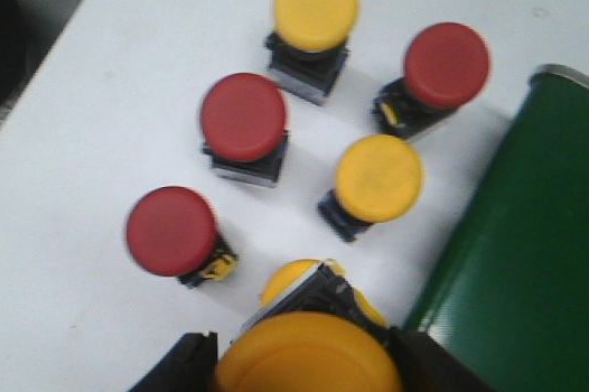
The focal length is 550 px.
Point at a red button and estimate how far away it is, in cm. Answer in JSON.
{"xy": [244, 105], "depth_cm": 23.3}
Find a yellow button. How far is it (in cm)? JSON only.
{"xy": [379, 173], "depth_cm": 23.2}
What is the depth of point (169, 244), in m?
0.226
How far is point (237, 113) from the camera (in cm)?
23.3
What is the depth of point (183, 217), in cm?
22.8
